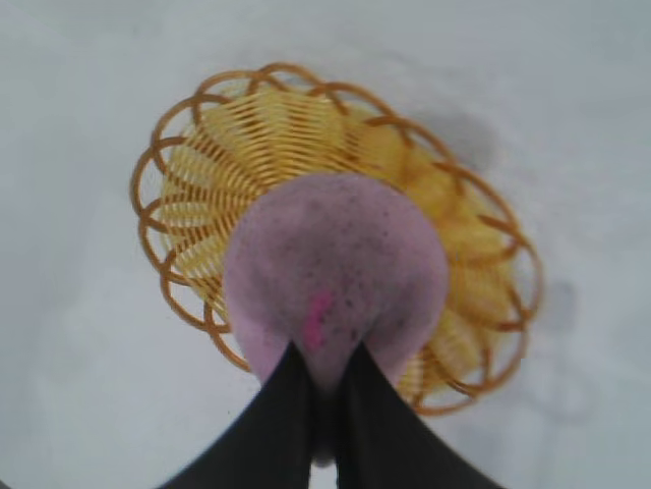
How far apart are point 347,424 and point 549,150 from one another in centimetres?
20.1

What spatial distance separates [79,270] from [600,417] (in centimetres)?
27.2

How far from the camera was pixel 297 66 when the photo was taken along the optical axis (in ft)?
0.854

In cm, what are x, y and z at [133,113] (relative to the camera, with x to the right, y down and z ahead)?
(-10.3, -6.4, 27.9)

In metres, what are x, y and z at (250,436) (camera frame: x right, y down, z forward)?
(-0.012, 0.030, 0.078)

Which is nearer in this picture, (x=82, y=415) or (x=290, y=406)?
(x=290, y=406)

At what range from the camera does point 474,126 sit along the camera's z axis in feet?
0.820

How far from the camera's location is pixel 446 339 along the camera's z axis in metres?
0.234

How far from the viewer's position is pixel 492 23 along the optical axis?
0.819 ft

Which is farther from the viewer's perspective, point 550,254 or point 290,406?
point 550,254

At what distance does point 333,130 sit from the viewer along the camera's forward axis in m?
0.238

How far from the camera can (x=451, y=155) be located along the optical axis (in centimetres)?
24.8

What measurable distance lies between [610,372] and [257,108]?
0.664ft

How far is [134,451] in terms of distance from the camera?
0.285 m

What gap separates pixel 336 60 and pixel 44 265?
0.636ft

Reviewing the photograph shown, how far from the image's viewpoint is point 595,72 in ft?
0.787

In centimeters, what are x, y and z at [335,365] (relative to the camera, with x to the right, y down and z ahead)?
(0.1, 2.6, 10.2)

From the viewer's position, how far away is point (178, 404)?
0.280 metres

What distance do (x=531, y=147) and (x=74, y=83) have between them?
24.0cm

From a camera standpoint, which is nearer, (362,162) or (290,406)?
(290,406)

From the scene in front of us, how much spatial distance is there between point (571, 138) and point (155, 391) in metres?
0.245
